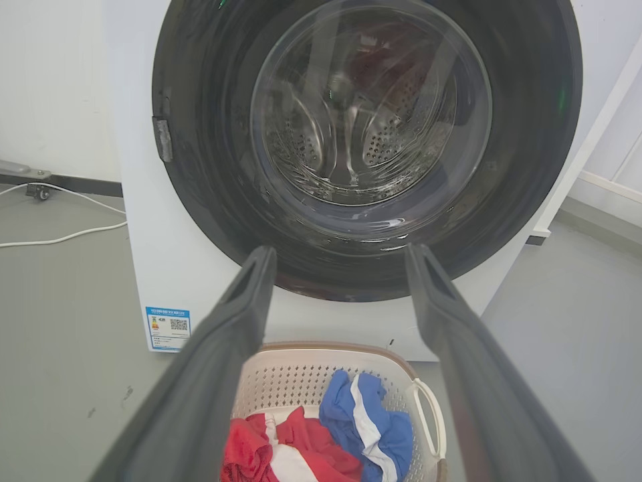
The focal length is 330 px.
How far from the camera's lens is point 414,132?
0.448 meters

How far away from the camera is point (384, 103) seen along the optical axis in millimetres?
427

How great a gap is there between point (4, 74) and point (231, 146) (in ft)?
2.967

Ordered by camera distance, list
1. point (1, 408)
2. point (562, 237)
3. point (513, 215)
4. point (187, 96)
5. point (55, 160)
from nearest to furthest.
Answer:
point (187, 96)
point (513, 215)
point (1, 408)
point (55, 160)
point (562, 237)

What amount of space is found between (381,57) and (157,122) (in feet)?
0.884

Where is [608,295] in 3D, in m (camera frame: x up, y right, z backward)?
(-0.199, 1.028, -1.055)

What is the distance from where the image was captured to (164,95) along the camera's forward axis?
0.354 meters

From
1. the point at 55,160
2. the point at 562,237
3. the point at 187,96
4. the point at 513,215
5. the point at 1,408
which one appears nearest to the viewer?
the point at 187,96

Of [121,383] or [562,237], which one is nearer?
[121,383]

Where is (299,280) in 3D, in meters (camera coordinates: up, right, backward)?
(-0.059, -0.031, -0.502)

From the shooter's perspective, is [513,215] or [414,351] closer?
[513,215]

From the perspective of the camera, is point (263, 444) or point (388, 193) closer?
point (263, 444)

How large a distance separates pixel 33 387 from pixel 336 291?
54.0 centimetres

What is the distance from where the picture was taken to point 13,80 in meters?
0.882

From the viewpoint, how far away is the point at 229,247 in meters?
0.468

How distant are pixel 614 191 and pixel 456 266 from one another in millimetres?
1805

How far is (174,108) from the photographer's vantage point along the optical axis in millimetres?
360

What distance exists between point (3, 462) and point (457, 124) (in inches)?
31.51

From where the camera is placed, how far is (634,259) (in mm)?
1314

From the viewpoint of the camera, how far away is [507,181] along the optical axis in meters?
0.415

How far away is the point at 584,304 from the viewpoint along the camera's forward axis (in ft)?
3.274

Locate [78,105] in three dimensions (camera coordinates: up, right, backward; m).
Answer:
(0.369, -0.658, -0.927)

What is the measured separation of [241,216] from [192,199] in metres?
0.063
